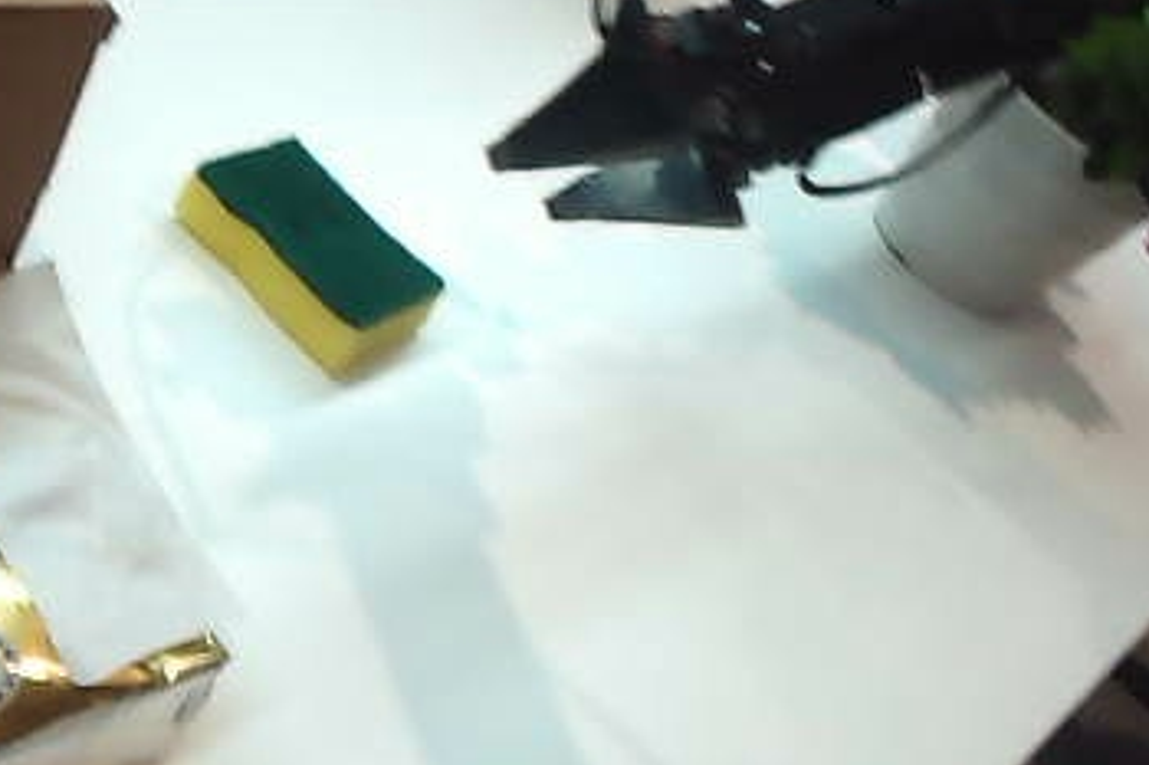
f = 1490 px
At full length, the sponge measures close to 11.0 centimetres.
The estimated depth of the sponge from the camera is 62.8 centimetres.
